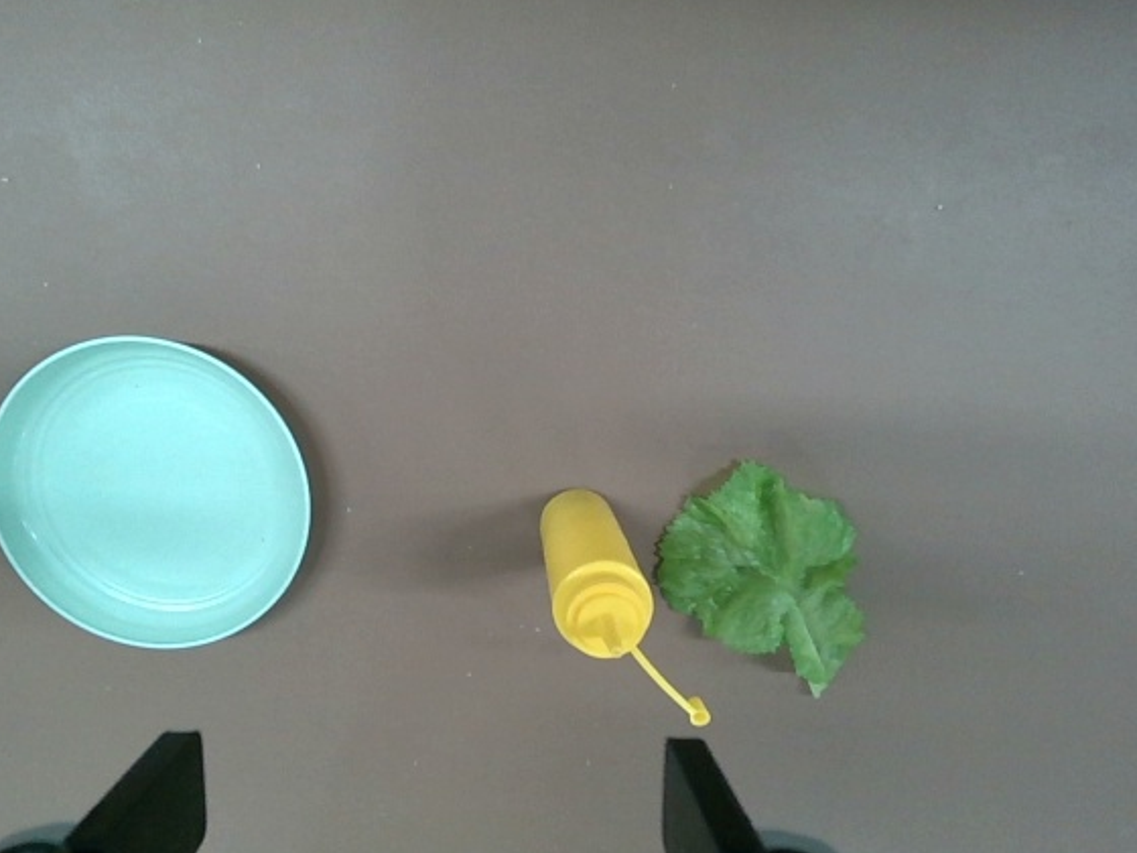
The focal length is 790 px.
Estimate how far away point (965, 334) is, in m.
0.47
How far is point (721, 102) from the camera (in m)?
0.44
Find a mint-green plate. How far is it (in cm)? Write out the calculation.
Pixel: (147, 480)
Edge pixels: (147, 338), (147, 646)
Span in pixels = 646 - 338 = 308 px
Physical span: about 19.7 cm
Distance = focal length * physical span / span in pixels = 790 * 19.7 / 308 = 50.5 cm
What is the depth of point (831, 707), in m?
0.54
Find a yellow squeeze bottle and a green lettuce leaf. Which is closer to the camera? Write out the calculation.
Yellow squeeze bottle: at (602, 602), depth: about 35.9 cm
Green lettuce leaf: at (756, 555), depth: about 49.9 cm
Comparison: 35.9 < 49.9
Closer: yellow squeeze bottle
